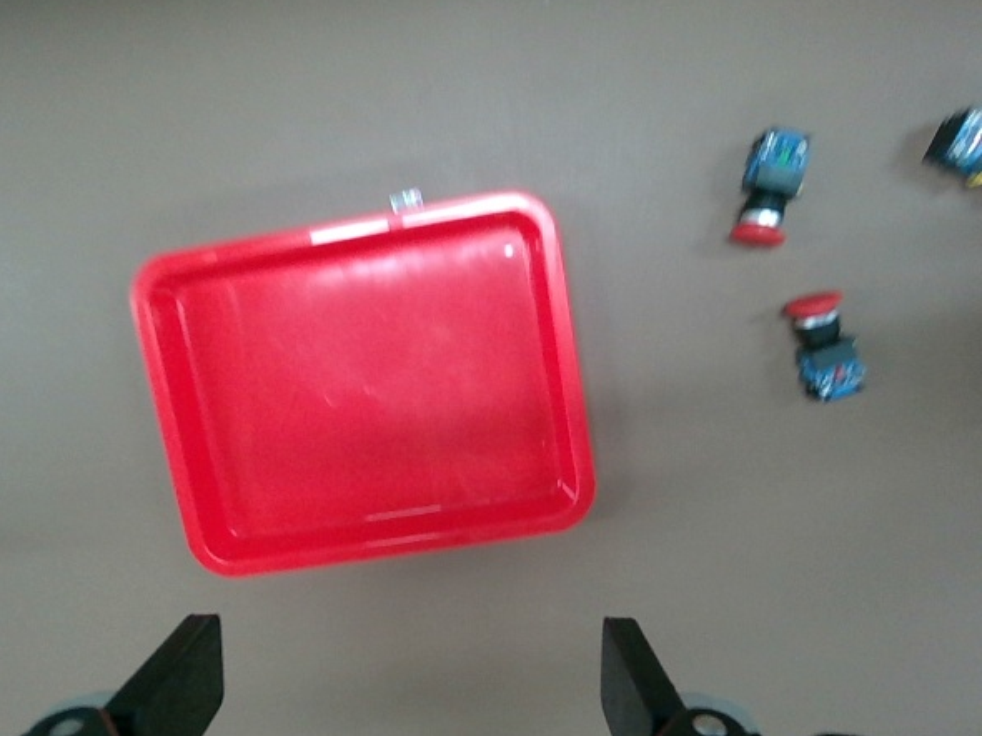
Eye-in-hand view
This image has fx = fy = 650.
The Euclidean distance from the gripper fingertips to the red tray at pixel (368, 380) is 37.1 cm.
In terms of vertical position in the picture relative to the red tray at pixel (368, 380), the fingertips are further down.
